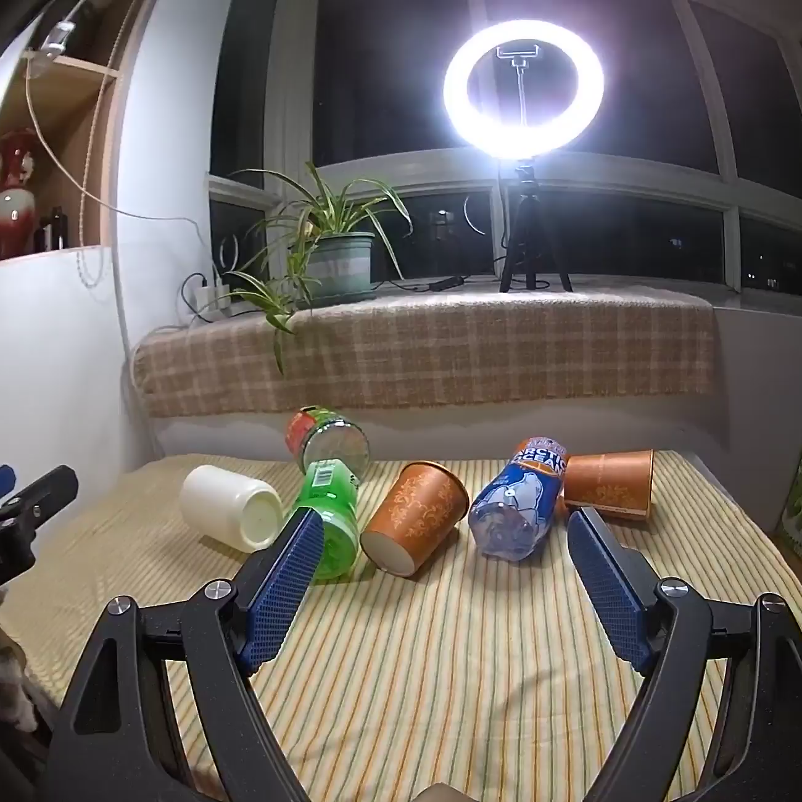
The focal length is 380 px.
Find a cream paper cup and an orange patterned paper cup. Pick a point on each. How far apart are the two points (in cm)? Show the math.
Cream paper cup: at (232, 508), depth ≈ 29.0 cm
Orange patterned paper cup: at (427, 500), depth ≈ 30.2 cm
Difference across the image ≈ 17.4 cm
Depth difference = 30.2 - 29.0 = 1.2 cm
Total distance = √(difference across the image² + depth difference²) = √(17.4² + 1.2²) = 17.4 cm
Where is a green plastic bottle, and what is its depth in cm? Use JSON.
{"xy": [328, 491], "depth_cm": 31.6}
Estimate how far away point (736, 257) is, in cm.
101.8
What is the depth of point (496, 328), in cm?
45.3
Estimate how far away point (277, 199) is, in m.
1.030
